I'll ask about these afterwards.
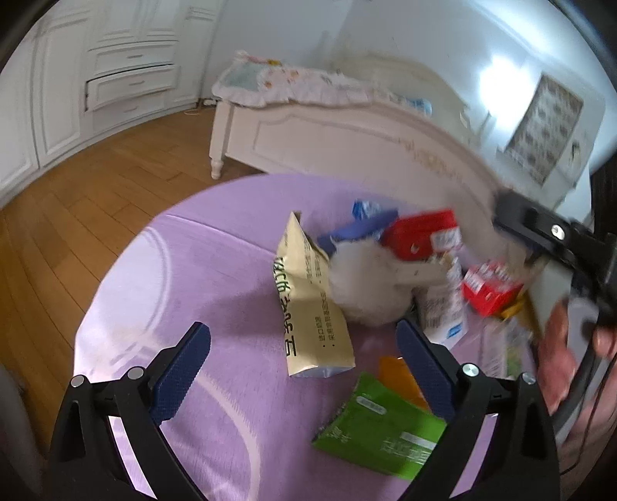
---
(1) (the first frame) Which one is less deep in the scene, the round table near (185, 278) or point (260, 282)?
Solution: Going with the round table near (185, 278).
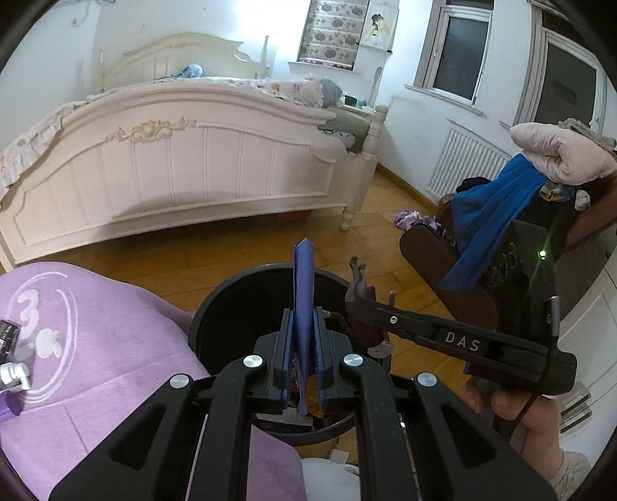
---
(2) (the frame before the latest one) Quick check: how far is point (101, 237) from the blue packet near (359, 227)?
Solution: 1.021 m or so.
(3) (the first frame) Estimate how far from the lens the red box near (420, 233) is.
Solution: Approximately 0.158 m.
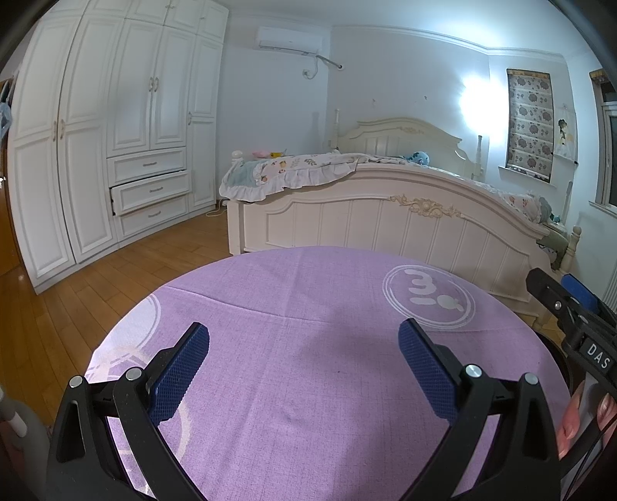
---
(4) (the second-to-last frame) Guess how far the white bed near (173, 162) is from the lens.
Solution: About 0.696 m.
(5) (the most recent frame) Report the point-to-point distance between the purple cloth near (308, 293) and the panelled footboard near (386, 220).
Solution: Somewhere around 0.794 m.
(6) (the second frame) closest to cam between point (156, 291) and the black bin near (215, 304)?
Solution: The black bin near (215, 304) is closest.
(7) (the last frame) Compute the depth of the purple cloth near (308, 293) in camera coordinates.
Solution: That's 0.315 m.
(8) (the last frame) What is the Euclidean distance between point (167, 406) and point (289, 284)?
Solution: Roughly 0.268 m.
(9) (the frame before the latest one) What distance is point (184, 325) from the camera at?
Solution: Looks like 0.297 m.
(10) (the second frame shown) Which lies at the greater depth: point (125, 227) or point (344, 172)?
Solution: Point (344, 172) sits farther back.
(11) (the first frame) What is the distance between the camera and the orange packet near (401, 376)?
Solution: Maybe 0.146 m.
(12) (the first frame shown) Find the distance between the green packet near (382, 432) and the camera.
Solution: Approximately 0.121 m.
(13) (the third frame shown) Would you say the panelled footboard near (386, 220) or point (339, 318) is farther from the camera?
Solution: The panelled footboard near (386, 220) is the more distant one.
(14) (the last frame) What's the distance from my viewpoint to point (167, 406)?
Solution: Close to 0.062 m.
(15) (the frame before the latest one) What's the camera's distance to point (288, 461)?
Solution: Depth: 0.116 m.
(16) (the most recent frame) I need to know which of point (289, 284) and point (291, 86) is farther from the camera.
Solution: It's point (291, 86).
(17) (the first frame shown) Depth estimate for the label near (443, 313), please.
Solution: Around 0.175 m.
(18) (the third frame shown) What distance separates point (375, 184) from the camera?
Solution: 0.940 m.
